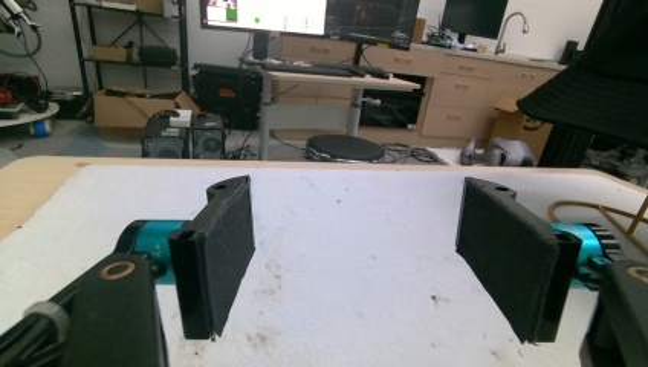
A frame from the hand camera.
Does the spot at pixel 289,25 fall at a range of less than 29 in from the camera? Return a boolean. false
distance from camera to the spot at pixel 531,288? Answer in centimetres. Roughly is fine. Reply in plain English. The z-distance from the camera to the spot at pixel 531,288 is 7 cm.
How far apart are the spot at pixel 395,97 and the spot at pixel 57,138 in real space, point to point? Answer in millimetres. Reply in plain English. From the spot at pixel 395,97 to the spot at pixel 57,138 it is 2493 mm.
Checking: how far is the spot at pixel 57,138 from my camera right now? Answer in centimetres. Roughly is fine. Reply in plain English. The range from the camera to the spot at pixel 57,138 is 218 cm.
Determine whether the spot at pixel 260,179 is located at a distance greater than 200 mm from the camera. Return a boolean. true
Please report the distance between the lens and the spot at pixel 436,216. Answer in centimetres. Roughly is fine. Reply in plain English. Relative to the camera, the spot at pixel 436,216 sits at a depth of 36 cm.
